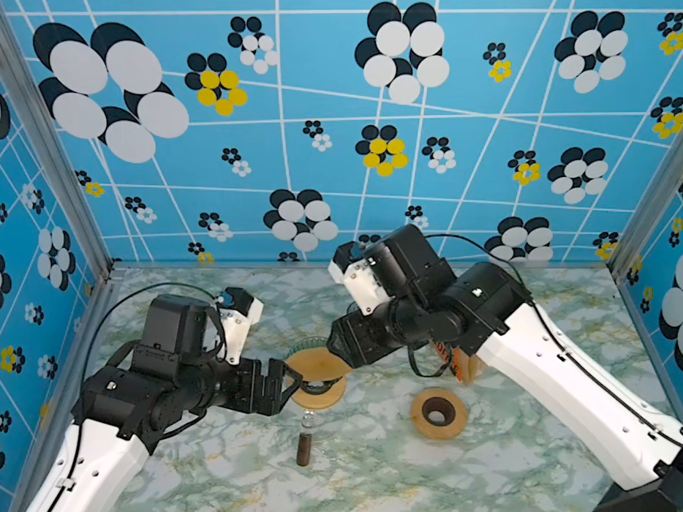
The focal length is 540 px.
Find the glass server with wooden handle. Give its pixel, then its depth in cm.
(304, 439), 87.6 cm
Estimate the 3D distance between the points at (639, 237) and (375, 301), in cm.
80.3
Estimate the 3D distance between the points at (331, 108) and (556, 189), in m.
0.498
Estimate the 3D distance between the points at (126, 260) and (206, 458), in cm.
55.8
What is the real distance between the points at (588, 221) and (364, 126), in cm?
55.1
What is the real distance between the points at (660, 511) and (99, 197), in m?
1.095
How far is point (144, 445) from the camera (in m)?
0.496
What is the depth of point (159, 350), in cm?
54.7
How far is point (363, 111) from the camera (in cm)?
99.2
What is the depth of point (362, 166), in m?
1.089
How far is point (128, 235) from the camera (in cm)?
121.3
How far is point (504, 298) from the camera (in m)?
0.515
